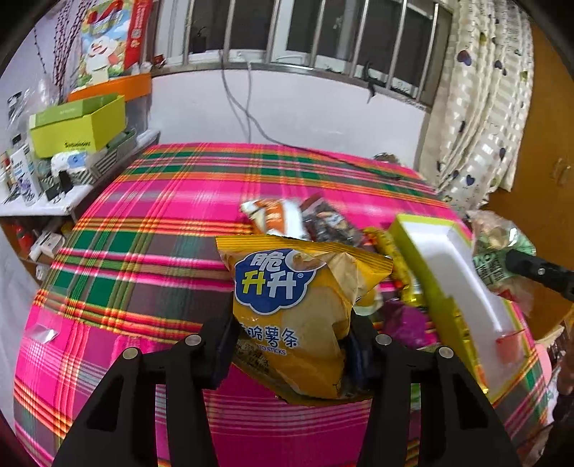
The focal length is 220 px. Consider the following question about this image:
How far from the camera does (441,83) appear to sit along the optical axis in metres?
0.470

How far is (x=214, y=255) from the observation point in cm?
23.6

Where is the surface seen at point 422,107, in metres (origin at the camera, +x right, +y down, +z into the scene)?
(0.522, -0.513, 0.607)

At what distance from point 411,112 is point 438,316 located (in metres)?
0.771

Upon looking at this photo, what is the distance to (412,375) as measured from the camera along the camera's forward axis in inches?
2.38

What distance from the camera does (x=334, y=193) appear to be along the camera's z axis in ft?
1.229

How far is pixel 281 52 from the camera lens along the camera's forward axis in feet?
1.806

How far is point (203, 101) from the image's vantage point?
592mm

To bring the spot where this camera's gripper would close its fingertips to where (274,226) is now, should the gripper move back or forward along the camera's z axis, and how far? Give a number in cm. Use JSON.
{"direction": "forward", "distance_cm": 7.9}

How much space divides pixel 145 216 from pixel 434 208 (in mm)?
557

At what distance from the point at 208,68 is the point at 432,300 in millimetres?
817

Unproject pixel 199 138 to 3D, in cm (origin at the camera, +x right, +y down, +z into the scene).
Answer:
(-30.4, -36.3, 68.0)

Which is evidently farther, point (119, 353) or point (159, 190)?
point (159, 190)

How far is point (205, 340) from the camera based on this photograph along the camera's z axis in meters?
0.077

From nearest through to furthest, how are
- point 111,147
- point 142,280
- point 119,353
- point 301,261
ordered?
point 301,261, point 119,353, point 142,280, point 111,147

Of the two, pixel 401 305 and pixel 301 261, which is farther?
pixel 401 305

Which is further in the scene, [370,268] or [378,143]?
[378,143]

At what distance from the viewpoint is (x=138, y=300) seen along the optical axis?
0.583ft

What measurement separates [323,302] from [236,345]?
0.047m

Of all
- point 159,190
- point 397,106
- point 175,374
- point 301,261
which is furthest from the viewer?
point 397,106

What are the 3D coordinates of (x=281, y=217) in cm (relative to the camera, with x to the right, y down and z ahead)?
(-0.4, -2.3, 21.5)

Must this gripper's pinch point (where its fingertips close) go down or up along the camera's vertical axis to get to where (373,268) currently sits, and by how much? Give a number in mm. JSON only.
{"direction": "up", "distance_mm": 22}

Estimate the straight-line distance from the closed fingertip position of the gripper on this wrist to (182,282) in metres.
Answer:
0.128

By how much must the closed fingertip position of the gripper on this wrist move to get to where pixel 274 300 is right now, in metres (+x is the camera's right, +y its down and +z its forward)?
(-0.004, -0.012, -0.046)

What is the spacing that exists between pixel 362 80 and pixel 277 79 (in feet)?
0.940

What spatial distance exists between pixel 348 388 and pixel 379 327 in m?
0.138

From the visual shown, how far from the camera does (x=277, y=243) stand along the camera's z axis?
0.377ft
